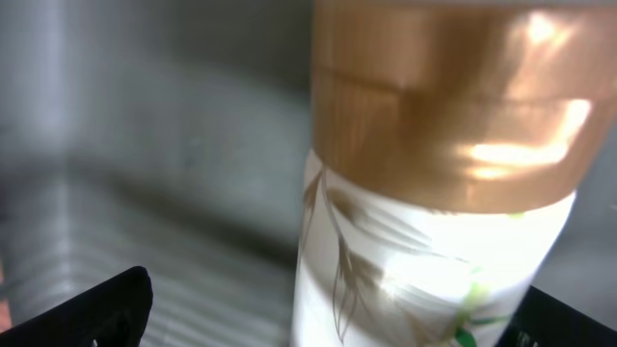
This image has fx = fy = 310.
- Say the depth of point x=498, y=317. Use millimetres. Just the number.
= 73
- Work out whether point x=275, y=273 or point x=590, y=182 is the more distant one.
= point x=275, y=273
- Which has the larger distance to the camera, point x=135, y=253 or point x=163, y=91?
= point x=135, y=253
